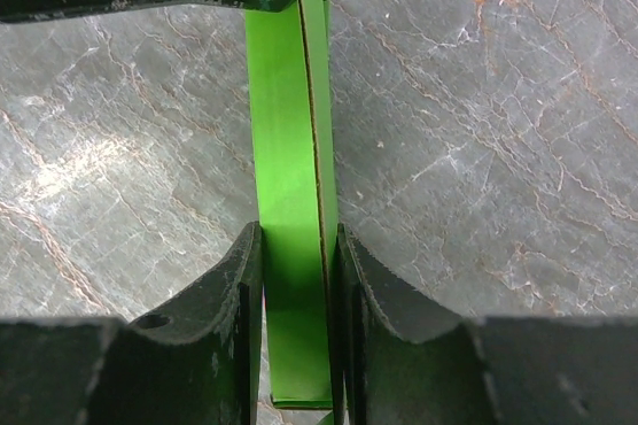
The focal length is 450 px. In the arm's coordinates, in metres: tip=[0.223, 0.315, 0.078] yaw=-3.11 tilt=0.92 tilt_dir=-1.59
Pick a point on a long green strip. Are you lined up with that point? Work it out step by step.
Long green strip: pixel (288, 40)
Where the gripper would land if lowered straight down: (301, 234)
Error right in the image ≈ -0.004 m
Error up in the image ≈ 0.057 m
Image right, in the arm's axes = (cos(yaw), sin(yaw)) = (cos(-3.11), sin(-3.11)) = (-1.000, -0.032)
Image up, in the arm's axes = (-sin(yaw), cos(yaw)) = (0.032, -1.000)
Move = error right × image right + error up × image up = -0.004 × (-1.000, -0.032) + 0.057 × (0.032, -1.000) = (0.006, -0.057) m
Target = tip + move = (0.223, 0.315) + (0.006, -0.057) = (0.229, 0.258) m
Distance to move = √(0.006² + (-0.057)²) = 0.057 m
Lined up (within 0.02 m)? 0.057 ≥ 0.02, so no
